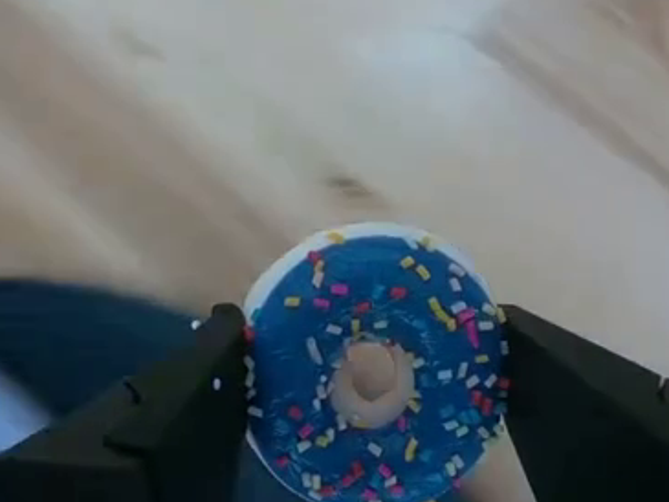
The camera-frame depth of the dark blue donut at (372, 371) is 9.3 centimeters.
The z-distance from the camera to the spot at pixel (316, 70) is 16.6 centimeters.
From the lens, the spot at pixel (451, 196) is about 16.5 centimeters away.
